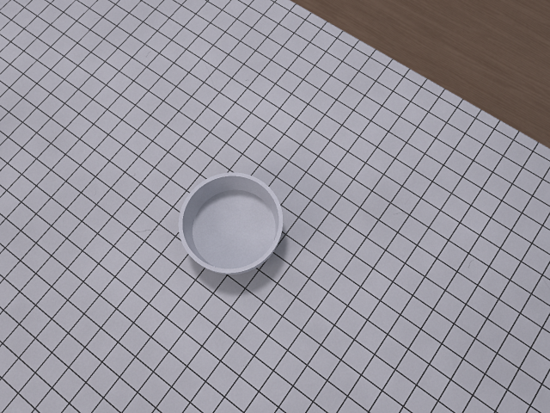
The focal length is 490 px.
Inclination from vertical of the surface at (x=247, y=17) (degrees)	90
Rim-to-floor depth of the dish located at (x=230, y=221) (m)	0.017
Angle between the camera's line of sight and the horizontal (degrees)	71
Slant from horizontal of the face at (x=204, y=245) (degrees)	0
